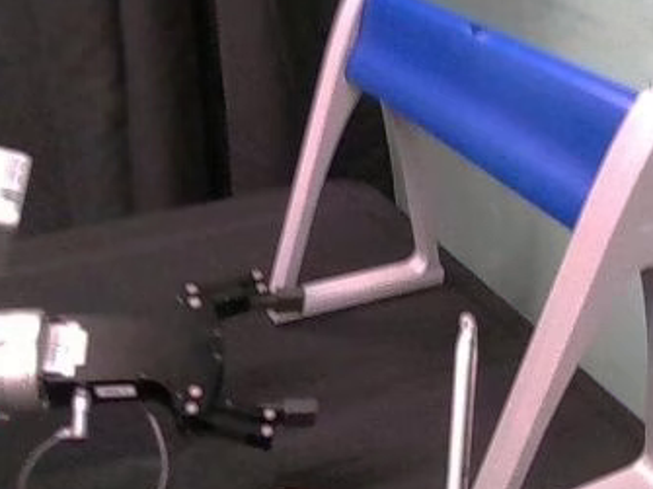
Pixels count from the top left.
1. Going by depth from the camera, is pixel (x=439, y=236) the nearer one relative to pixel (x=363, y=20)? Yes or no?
No.
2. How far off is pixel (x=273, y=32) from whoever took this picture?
Roughly 0.978 m.
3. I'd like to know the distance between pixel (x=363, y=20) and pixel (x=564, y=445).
Roughly 0.328 m.
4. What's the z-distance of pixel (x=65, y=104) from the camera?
Roughly 1.176 m.
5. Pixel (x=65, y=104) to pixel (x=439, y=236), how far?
Roughly 0.639 m.
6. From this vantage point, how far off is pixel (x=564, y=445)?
Roughly 0.525 m.
